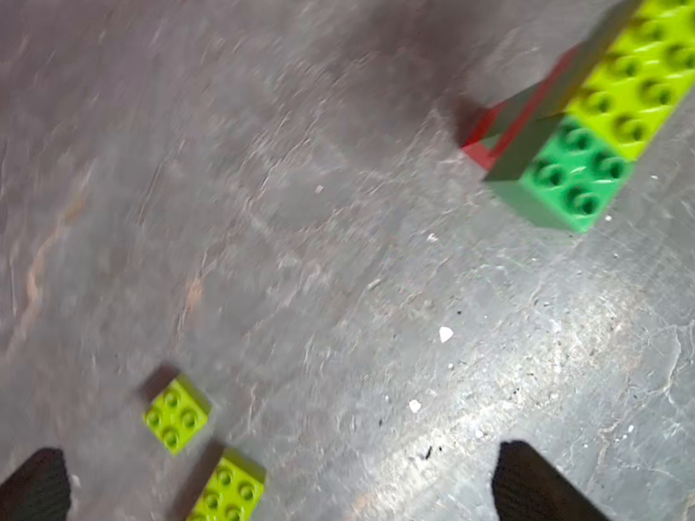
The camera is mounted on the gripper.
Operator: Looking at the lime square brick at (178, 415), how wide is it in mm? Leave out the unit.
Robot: 36
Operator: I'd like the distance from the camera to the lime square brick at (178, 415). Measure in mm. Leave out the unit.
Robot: 309
